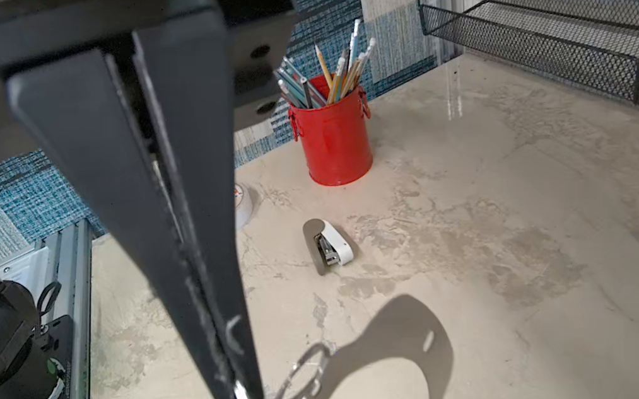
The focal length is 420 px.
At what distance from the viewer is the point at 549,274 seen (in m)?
0.429

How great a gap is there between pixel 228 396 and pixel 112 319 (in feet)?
1.565

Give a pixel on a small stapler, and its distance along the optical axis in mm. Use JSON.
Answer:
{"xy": [331, 249], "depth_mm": 484}

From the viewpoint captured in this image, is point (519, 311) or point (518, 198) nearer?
point (519, 311)

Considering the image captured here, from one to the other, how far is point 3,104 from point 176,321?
62 millimetres

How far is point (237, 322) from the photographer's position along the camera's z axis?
0.102 meters

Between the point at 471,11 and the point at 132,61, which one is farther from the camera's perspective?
the point at 471,11

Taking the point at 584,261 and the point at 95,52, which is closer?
the point at 95,52

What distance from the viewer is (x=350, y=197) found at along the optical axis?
57.2 centimetres

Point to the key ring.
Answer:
[410, 338]

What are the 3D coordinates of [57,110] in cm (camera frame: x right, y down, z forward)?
(-5.6, -1.8, 8.3)

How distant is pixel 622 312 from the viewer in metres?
0.390

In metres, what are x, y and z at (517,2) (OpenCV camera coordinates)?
(0.283, -0.271, 0.670)

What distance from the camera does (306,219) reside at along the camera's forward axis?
0.516 meters

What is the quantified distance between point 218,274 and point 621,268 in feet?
1.410

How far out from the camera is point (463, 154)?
58.5 centimetres

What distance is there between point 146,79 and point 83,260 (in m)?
0.618

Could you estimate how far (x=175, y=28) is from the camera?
9.3 cm

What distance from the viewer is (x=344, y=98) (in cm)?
53.0
